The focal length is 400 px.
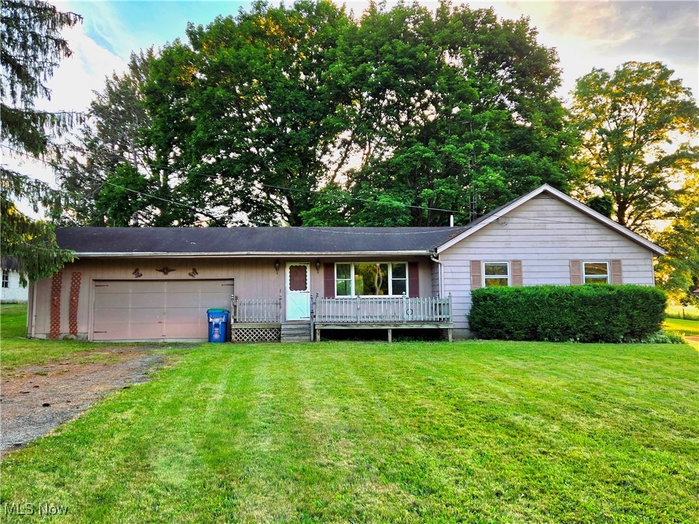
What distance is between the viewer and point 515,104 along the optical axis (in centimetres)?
2264

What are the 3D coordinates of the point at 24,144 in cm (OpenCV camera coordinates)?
(-725, -263, 892)

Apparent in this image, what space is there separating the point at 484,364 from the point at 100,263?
1197 cm

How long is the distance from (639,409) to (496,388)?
161cm

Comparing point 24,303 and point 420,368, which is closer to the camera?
point 420,368

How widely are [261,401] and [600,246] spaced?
40.5 feet

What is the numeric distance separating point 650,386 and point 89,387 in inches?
318

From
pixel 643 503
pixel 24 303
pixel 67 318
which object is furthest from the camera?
pixel 24 303

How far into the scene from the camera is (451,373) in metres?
6.55

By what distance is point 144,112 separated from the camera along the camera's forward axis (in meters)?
27.5

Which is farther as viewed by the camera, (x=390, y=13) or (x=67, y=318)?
(x=390, y=13)

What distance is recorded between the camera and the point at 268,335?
1259 cm

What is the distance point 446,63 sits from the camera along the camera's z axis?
22312mm

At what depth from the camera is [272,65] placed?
22.3 metres

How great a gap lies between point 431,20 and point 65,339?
901 inches

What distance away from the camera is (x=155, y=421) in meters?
4.21

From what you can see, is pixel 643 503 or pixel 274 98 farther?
pixel 274 98

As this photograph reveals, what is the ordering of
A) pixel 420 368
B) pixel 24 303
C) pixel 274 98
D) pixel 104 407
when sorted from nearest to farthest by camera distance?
1. pixel 104 407
2. pixel 420 368
3. pixel 274 98
4. pixel 24 303

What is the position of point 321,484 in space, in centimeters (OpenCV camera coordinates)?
(-20, 161, 290)

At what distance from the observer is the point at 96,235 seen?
1410 centimetres

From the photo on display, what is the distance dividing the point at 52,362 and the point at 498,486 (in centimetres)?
904

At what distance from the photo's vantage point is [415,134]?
2211 cm

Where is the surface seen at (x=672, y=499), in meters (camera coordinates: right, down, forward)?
(2.18, 1.60, 2.70)
